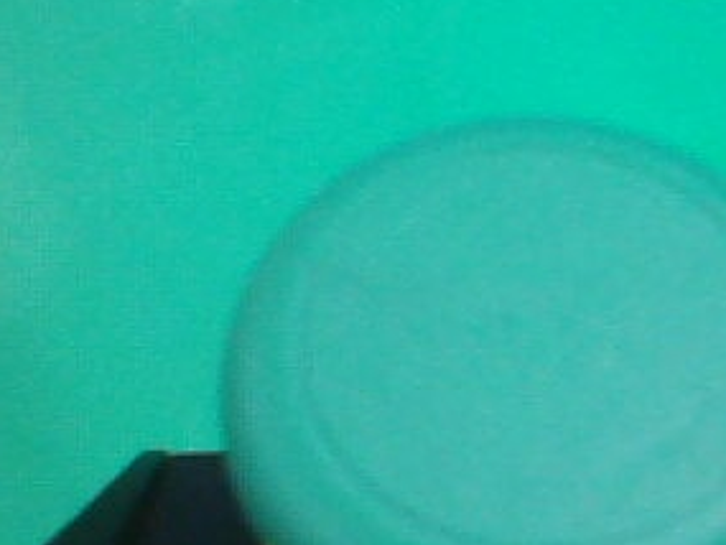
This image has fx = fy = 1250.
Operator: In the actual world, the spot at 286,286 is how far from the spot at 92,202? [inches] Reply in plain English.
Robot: Straight-line distance, the spot at 286,286 to the spot at 92,202: 4.3 inches.
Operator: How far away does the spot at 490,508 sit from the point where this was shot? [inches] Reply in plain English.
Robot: Along the camera's viewing axis, the spot at 490,508 is 2.8 inches out.
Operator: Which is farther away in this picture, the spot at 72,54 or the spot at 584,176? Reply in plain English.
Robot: Of the spot at 72,54 and the spot at 584,176, the one farther from the camera is the spot at 72,54.
